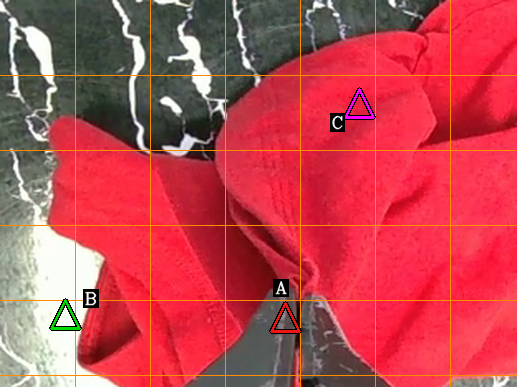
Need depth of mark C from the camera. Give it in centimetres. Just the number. 29.0
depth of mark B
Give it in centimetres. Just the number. 32.5
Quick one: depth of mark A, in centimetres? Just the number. 12.3
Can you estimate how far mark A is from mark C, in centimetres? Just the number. 18.4
